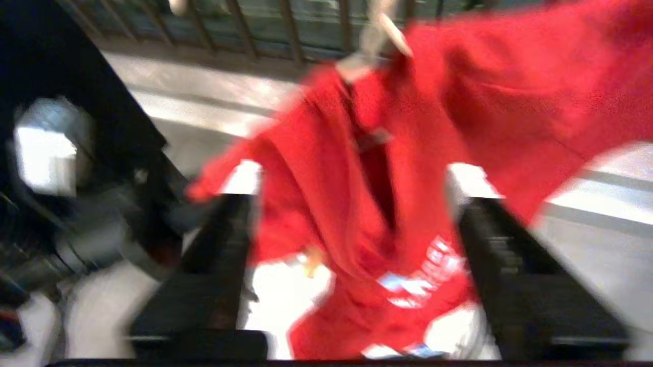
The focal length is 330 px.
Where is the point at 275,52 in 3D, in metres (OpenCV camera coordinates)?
(-0.139, -0.342, 0.842)

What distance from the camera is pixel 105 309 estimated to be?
96.5cm

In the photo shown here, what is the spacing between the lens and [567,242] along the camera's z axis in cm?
86.2

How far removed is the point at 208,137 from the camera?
1.183m

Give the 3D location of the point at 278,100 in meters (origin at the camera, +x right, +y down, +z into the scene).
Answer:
(-0.133, -0.222, 0.862)

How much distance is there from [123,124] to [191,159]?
70.4 cm

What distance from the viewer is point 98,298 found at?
98.2 centimetres

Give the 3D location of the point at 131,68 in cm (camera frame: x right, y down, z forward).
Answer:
(-60.4, -35.8, 99.3)

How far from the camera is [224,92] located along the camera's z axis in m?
0.898

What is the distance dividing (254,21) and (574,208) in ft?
3.012

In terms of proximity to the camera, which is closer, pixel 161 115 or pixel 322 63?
pixel 322 63

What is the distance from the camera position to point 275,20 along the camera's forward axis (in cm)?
75.9

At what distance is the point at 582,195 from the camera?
2.527ft

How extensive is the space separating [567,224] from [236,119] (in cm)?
96.3

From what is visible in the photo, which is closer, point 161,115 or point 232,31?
point 232,31

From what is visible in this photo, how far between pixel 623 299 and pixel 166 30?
4.286 ft

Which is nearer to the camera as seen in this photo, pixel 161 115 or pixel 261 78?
pixel 261 78

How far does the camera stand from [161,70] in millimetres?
969

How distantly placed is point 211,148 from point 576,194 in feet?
3.571

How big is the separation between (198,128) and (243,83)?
35.8 centimetres

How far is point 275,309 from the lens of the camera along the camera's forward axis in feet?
1.886
